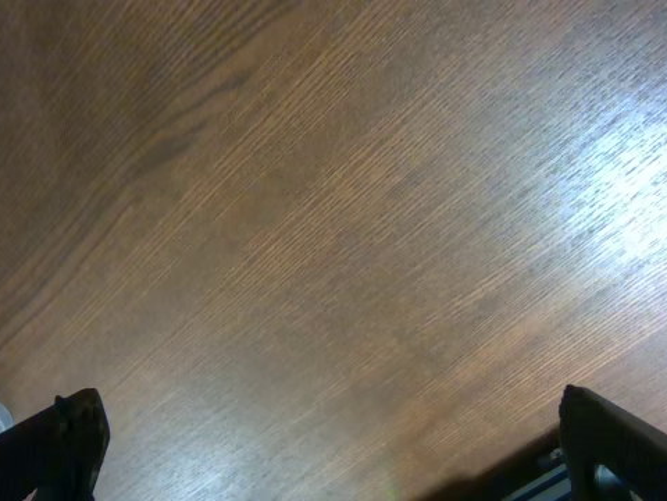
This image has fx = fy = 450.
depth from camera for pixel (516,409)
Report lengths in centimeters. Number only.

31.8

How much distance separates the camera from pixel (96,157) (centimeters)? Number only.

25.7

Let me know the depth of pixel (214,219). Report lengths in centimeters. Number only.

27.0

If I drew a straight line from pixel (403,373) to pixel (214,219), how long would it be (centimeters)? Number only.

16.2

